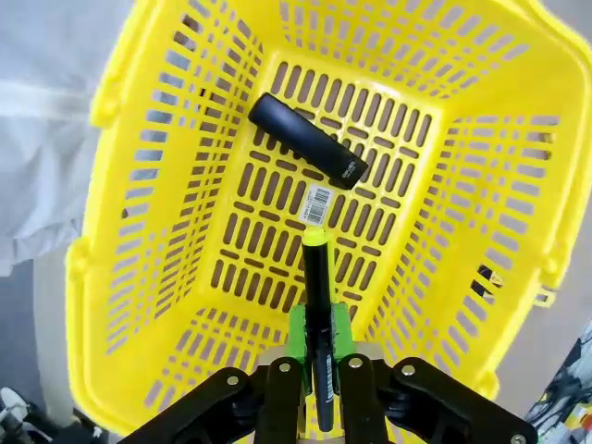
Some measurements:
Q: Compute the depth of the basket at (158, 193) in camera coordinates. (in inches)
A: The depth is 8.4 in.
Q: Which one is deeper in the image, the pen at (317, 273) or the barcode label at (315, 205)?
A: It's the barcode label.
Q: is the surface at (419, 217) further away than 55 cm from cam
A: No.
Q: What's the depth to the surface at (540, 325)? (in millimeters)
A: I'd estimate 356 mm.
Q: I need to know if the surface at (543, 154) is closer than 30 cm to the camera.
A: Yes.
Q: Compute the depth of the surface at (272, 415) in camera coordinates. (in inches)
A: Roughly 3.1 in from the viewpoint.
